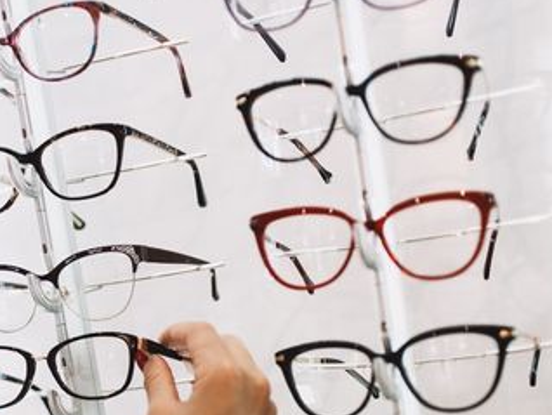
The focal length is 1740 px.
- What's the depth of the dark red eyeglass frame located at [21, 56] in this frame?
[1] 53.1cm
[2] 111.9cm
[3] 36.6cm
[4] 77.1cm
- 2
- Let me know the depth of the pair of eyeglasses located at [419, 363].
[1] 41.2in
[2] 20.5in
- 1
